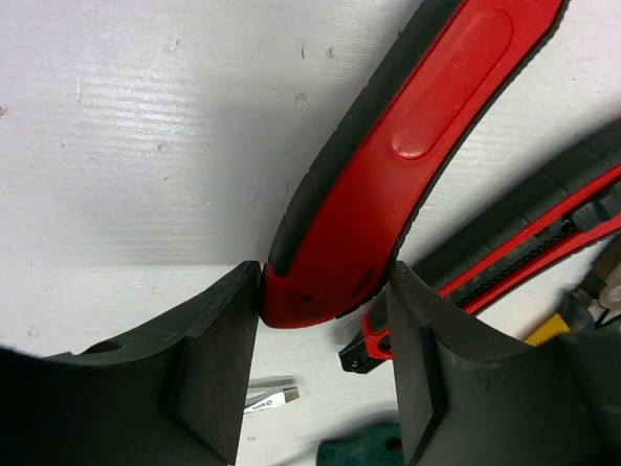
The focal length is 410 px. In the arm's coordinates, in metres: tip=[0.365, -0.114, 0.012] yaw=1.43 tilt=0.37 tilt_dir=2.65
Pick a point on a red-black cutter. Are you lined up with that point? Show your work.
Red-black cutter: pixel (483, 22)
Where the gripper would land: (321, 269)
Gap right in the picture ≈ 0.042 m
Gap up in the picture ≈ 0.082 m
Picture right, in the arm's axes = (cos(yaw), sin(yaw)) = (cos(1.43), sin(1.43)) = (0.140, 0.990)
Picture up, in the arm's axes = (-sin(yaw), cos(yaw)) = (-0.990, 0.140)
Move = gap right · picture right + gap up · picture up = 0.042 · (0.140, 0.990) + 0.082 · (-0.990, 0.140) = (-0.075, 0.053) m
New position = tip + move = (0.365, -0.114) + (-0.075, 0.053) = (0.290, -0.061) m
Distance to move = √((-0.075)² + 0.053²) = 0.092 m
Lined up (within 0.02 m)? 0.092 ≥ 0.02, so no
